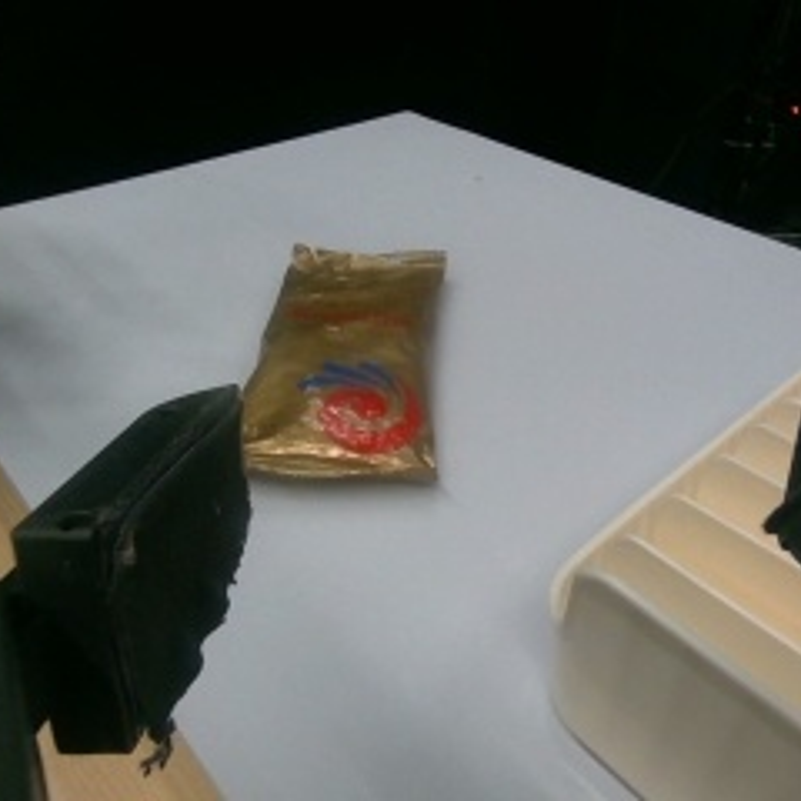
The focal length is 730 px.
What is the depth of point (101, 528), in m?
0.065
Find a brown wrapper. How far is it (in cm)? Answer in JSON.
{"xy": [338, 422], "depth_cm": 31.5}
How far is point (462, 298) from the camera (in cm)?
44.5
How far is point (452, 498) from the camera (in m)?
0.310
